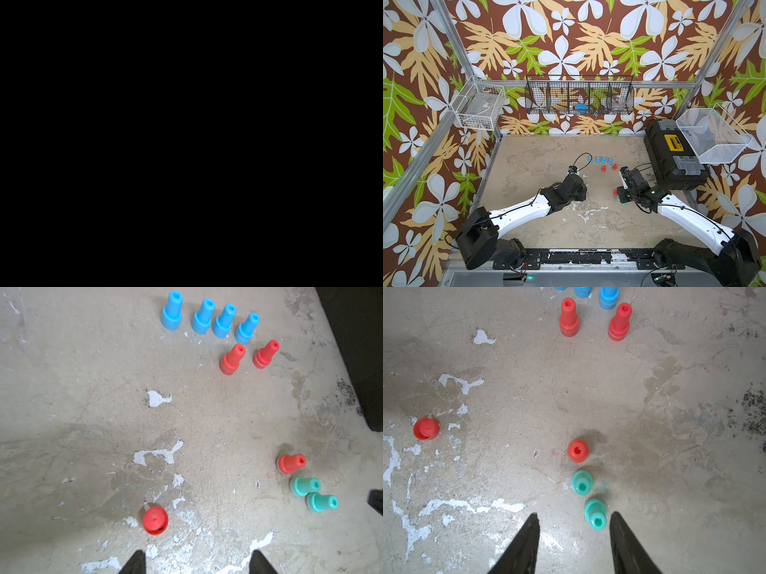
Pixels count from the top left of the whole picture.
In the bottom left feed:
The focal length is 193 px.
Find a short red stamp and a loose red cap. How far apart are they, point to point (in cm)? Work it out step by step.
Short red stamp: pixel (291, 463), depth ≈ 25.9 cm
Loose red cap: pixel (154, 520), depth ≈ 20.3 cm
Offset across the image ≈ 17.8 cm
Depth offset = 25.9 - 20.3 = 5.6 cm
Straight-line distance = sqrt(offset across the image^2 + depth offset^2) = sqrt(17.8^2 + 5.6^2) = 18.7 cm
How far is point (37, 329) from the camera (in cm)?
20.9
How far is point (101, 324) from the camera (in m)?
0.236
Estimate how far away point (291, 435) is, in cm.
30.8
